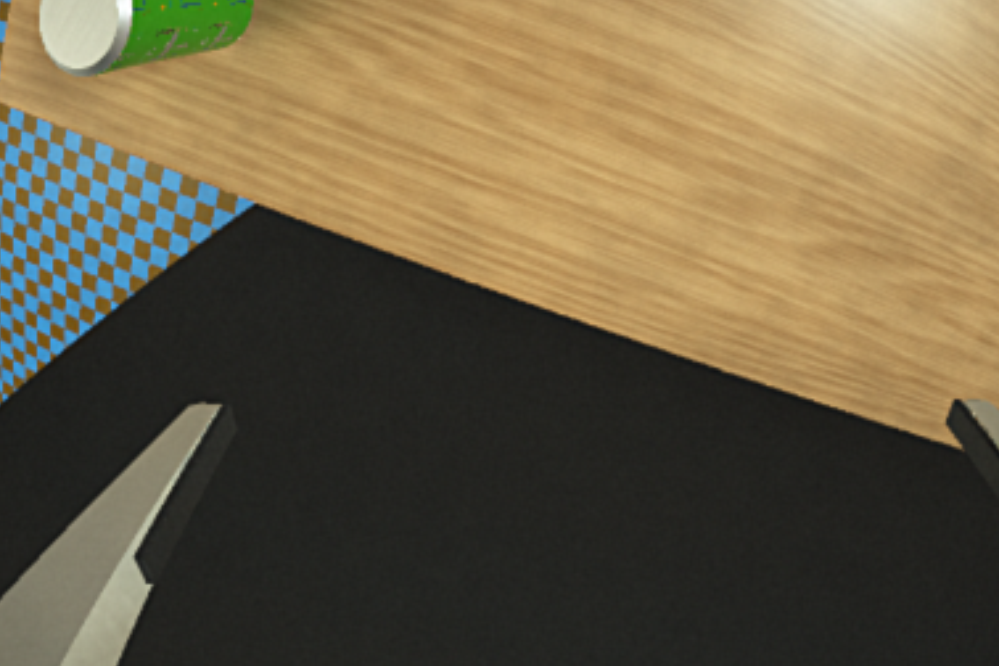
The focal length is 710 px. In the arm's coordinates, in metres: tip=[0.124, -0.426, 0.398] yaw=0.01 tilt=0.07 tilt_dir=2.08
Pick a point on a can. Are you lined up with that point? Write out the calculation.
Can: at (141, 9)
Where the gripper would land: (574, 105)
Gap right in the image ≈ -0.181 m
Gap up in the image ≈ 0.063 m
Image right, in the arm's axes = (cos(yaw), sin(yaw)) = (cos(0.01), sin(0.01)) = (1.000, 0.010)
Image up, in the arm's axes = (-sin(yaw), cos(yaw)) = (-0.010, 1.000)
Move = gap right · image right + gap up · image up = -0.181 · (1.000, 0.010) + 0.063 · (-0.010, 1.000) = (-0.182, 0.061) m
Goal = tip + move = (0.124, -0.426) + (-0.182, 0.061) = (-0.058, -0.365) m
Length of the move = √((-0.182)² + 0.061²) = 0.192 m
Lined up (within 0.02 m)? 0.192 ≥ 0.02, so no
